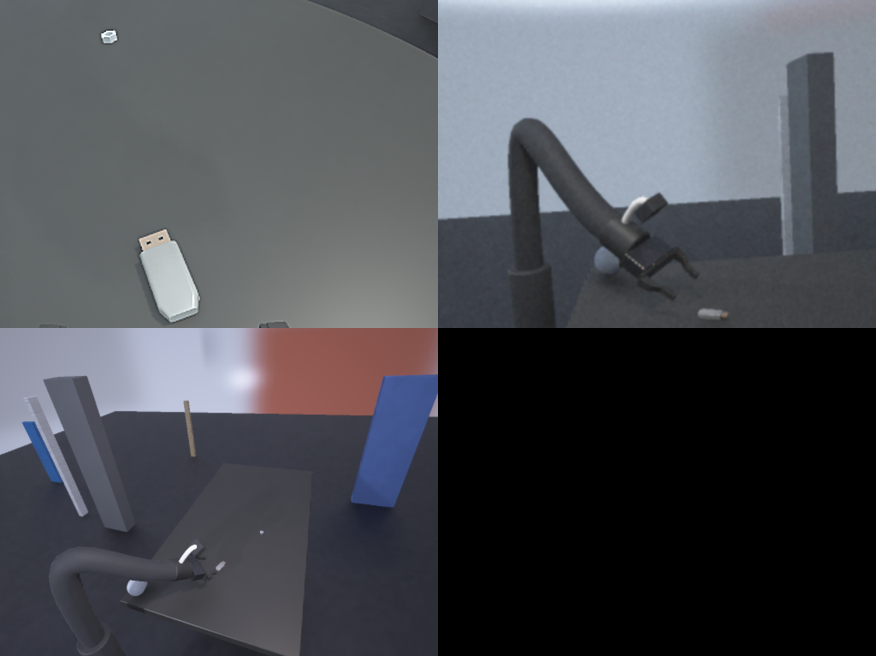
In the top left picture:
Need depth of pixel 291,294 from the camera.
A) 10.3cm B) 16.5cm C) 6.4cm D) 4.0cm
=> B
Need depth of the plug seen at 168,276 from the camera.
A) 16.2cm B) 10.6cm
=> A
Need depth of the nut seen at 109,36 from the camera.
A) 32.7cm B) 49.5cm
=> A
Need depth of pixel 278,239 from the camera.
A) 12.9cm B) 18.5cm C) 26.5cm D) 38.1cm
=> B
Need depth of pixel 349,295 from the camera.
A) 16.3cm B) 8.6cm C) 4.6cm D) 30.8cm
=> A
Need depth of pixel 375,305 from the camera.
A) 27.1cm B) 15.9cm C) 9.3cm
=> B
